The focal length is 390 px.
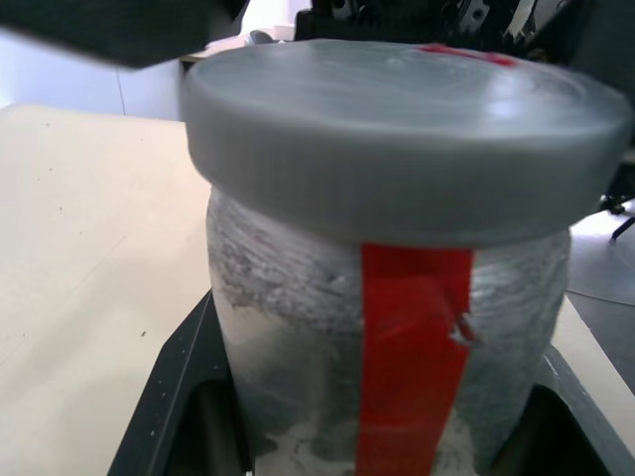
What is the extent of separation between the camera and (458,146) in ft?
0.165

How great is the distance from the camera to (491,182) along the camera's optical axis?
0.052 meters

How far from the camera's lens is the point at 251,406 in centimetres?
6.1

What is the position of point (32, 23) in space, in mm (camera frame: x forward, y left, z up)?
(74, 54, 41)

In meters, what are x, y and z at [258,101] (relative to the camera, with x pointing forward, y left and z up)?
(0.055, 0.008, 0.020)

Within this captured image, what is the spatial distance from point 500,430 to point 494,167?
4.2cm

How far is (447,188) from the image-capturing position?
52 millimetres

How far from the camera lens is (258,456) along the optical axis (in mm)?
65

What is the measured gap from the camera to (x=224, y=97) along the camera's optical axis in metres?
0.057

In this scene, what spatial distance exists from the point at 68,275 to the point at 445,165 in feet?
1.144

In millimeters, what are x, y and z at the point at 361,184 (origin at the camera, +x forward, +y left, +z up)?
(53, -6, 7)

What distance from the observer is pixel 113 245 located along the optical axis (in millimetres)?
354

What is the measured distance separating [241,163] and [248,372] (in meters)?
0.031

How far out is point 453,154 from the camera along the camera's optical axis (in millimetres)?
51

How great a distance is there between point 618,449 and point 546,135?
46mm

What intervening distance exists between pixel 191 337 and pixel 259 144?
0.035 metres

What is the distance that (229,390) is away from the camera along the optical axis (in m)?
0.061
